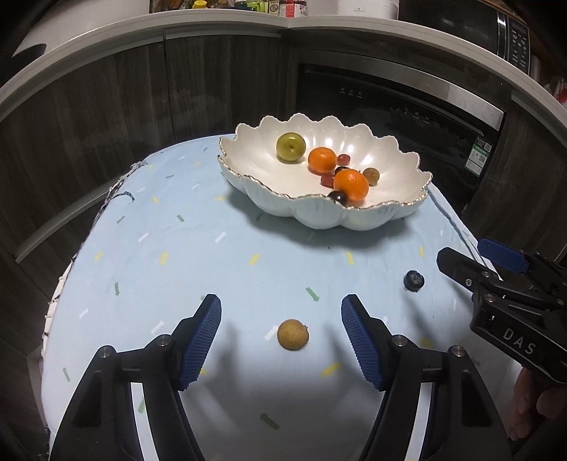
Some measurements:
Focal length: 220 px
The width across the brown longan at (292, 334) works out to 0.023 m.
